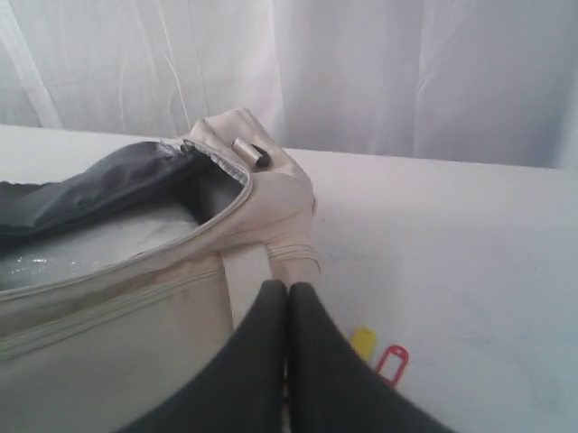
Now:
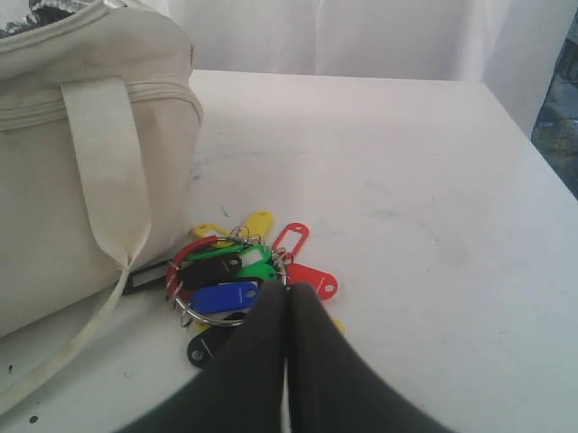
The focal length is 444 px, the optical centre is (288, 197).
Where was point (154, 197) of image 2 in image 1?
hidden
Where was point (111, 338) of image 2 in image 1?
out of view
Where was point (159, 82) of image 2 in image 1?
[291, 244]
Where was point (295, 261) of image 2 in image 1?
[395, 390]
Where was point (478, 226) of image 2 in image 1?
[573, 363]
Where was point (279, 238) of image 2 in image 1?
[381, 363]
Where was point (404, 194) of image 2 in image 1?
[500, 317]
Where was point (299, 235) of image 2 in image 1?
[399, 361]
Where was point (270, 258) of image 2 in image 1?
hidden
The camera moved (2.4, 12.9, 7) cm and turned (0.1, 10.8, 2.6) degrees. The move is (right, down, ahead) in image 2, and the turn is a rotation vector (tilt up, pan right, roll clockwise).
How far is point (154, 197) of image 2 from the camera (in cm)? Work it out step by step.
Match in image 1: hidden, so can't triangulate
Estimated depth ≈ 32.2 cm
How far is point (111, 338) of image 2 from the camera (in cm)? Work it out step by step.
Match in image 1: out of view, so can't triangulate
Estimated depth ≈ 31.2 cm
